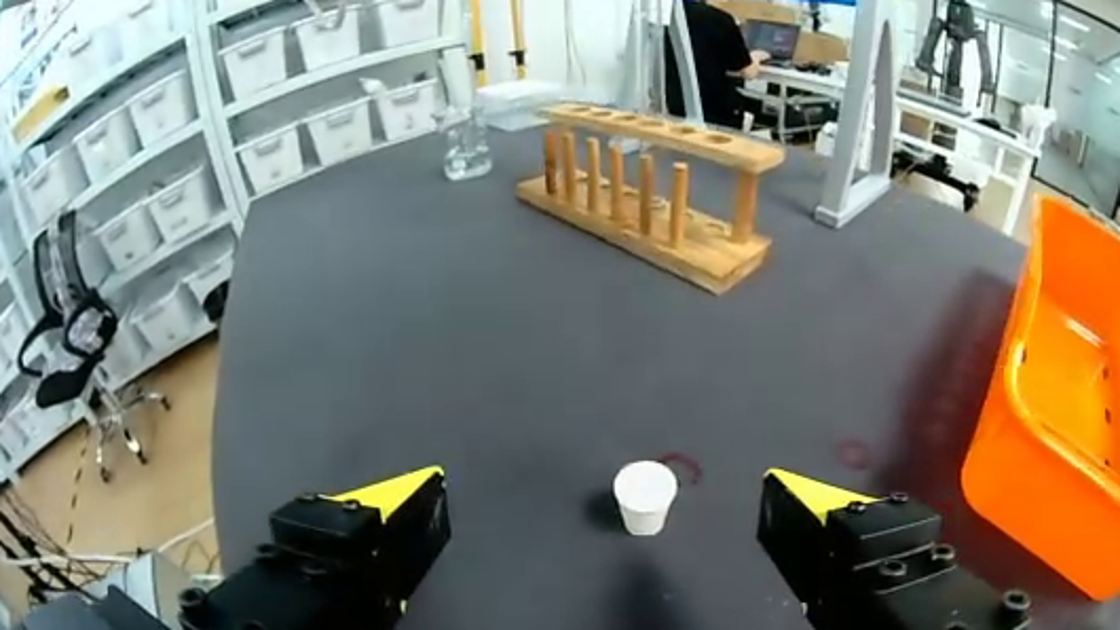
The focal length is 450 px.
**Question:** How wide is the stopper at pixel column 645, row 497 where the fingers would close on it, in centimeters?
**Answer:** About 2cm.

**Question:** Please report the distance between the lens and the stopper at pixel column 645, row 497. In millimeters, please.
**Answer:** It's 145mm away.

